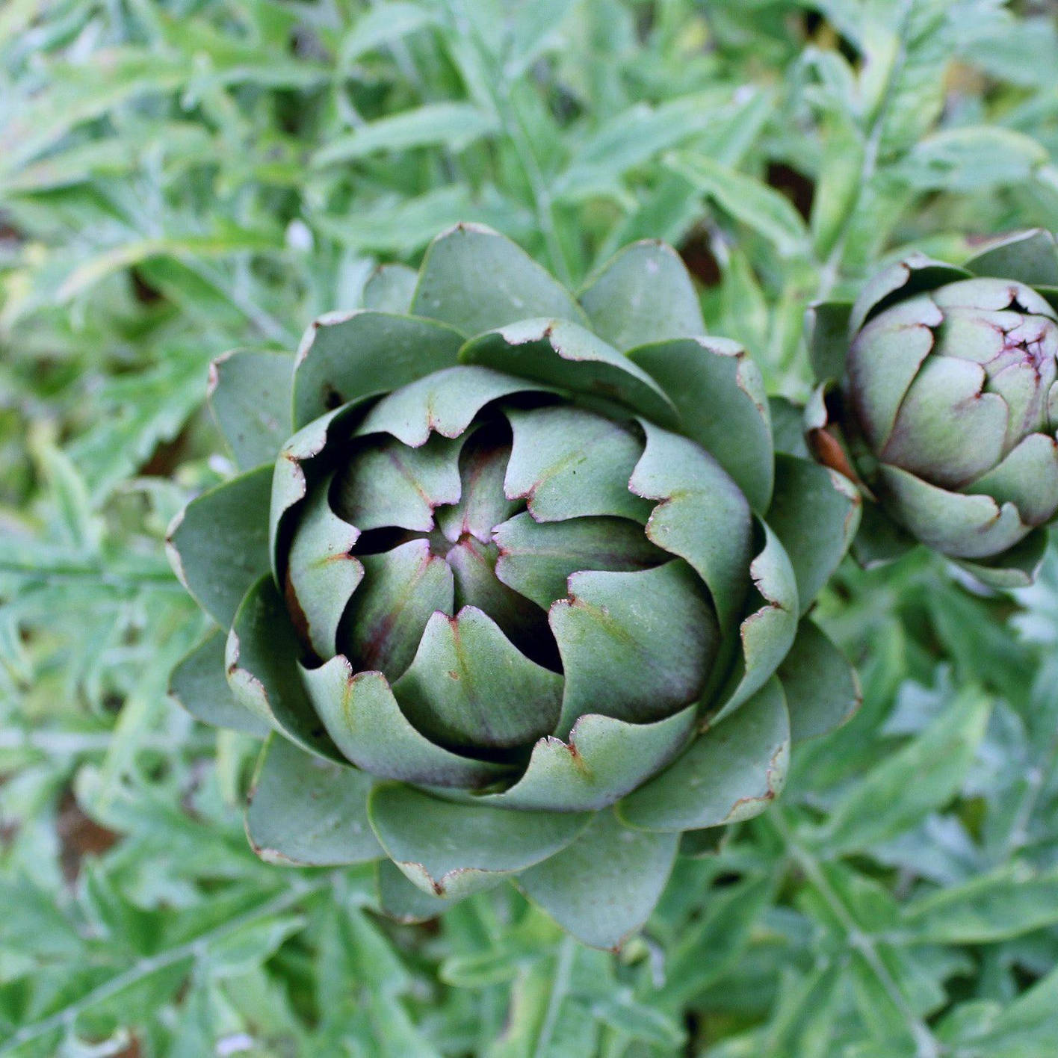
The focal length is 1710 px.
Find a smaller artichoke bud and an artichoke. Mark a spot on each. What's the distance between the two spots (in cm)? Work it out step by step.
Smaller artichoke bud: at (975, 407), depth ≈ 29.4 cm
Artichoke: at (513, 586), depth ≈ 29.1 cm
Offset across the image ≈ 8.5 cm
Depth offset = 29.4 − 29.1 = 0.3 cm
Total distance = √(offset across the image² + depth offset²) = √(8.5² + 0.3²) = 8.5 cm
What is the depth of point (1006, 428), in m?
0.29
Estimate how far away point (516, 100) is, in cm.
40.8
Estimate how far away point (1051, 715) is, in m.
0.40
